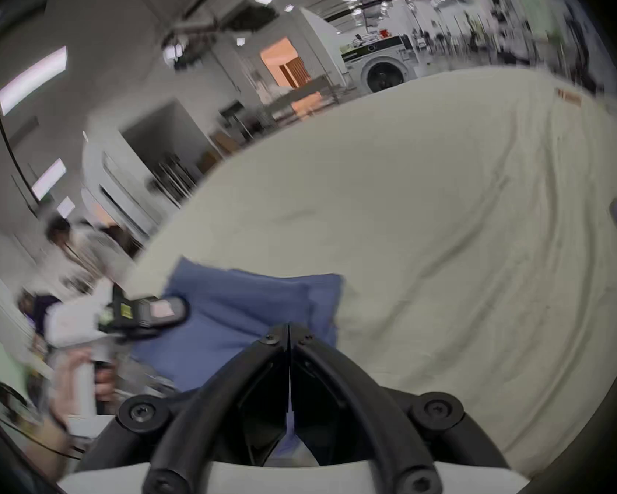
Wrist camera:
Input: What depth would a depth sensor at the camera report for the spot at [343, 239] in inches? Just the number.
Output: 11.2
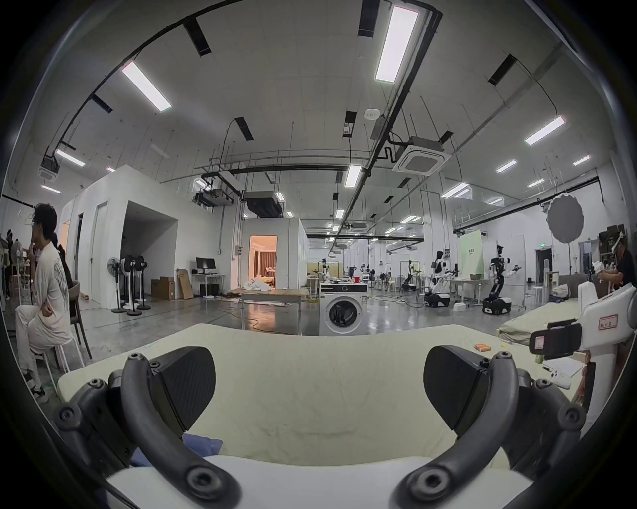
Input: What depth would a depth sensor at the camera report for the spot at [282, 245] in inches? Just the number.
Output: 287.4
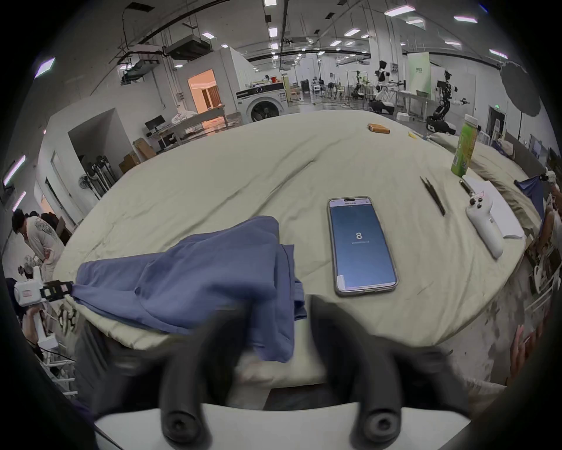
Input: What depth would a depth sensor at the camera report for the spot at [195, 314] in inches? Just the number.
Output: 6.6
